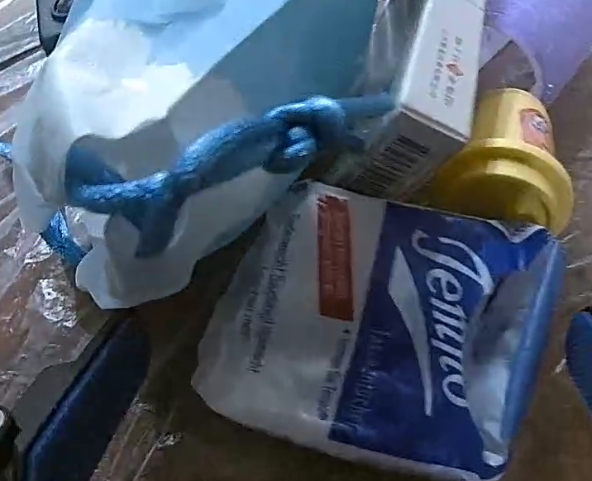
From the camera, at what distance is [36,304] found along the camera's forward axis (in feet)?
0.41

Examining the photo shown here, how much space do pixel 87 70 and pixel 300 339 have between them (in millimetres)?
62

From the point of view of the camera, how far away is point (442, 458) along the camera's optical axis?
3.44 inches

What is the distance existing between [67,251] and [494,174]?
0.349 feet

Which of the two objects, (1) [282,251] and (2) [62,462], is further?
(1) [282,251]

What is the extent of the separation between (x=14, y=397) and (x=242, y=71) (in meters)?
0.10

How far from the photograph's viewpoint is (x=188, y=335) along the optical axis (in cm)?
12.1

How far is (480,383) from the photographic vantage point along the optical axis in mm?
90

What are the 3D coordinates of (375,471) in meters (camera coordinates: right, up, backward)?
(0.016, -0.052, -0.104)

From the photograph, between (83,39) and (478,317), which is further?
(478,317)

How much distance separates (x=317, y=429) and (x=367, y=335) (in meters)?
0.02

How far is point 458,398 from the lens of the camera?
9.0 centimetres

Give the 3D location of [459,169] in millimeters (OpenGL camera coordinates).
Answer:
(36, 16, -108)

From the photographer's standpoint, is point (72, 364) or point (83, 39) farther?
point (72, 364)

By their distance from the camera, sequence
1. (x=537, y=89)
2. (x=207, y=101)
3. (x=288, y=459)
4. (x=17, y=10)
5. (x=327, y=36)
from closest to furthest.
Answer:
(x=207, y=101)
(x=327, y=36)
(x=288, y=459)
(x=537, y=89)
(x=17, y=10)

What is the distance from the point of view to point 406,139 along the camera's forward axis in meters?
0.10

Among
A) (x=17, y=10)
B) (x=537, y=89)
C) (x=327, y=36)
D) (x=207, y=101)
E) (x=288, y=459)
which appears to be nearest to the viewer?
(x=207, y=101)

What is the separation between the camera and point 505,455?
86mm

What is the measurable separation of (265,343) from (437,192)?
0.169 feet

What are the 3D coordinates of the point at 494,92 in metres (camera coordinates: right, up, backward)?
(0.052, 0.038, -0.122)

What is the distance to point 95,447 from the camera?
0.289 ft

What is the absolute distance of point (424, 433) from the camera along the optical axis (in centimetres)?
8.9

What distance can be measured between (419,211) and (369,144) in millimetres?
17
